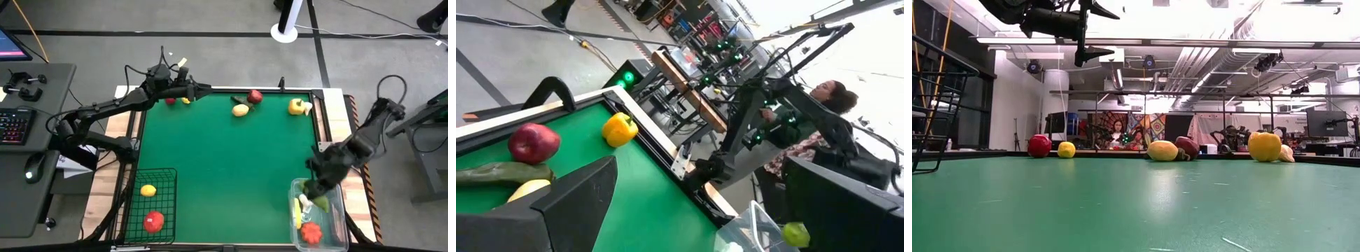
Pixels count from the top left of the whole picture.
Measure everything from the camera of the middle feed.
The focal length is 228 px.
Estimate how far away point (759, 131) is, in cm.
188.4
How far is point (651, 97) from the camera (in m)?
2.676
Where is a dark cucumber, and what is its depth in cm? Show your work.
Position in the image: (498, 173)
Opposite edges: (504, 161), (505, 182)
Size in pixels = √((505 − 504)² + (182 − 161)²) = 21 px
Real size ≈ 3.0 cm
Distance from the camera = focal length × real size ÷ size in pixels = 228 × 3.0 ÷ 21 = 32.6 cm
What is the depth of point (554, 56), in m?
2.166
